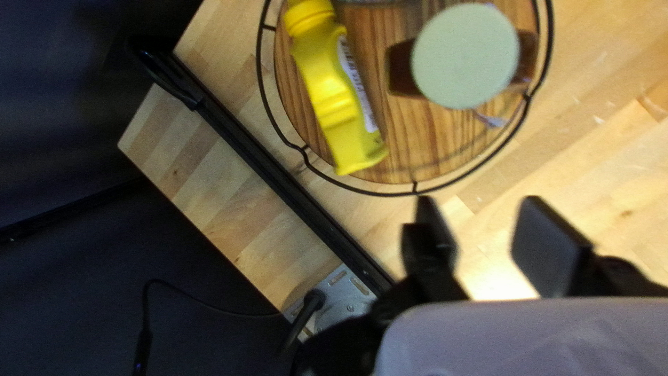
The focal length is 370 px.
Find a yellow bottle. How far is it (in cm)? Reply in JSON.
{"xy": [334, 94], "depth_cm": 27.7}
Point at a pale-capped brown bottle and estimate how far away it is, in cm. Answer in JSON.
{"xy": [465, 56], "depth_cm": 12.8}
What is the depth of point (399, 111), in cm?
33.6
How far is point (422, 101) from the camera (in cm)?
32.7
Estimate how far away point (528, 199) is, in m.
0.15
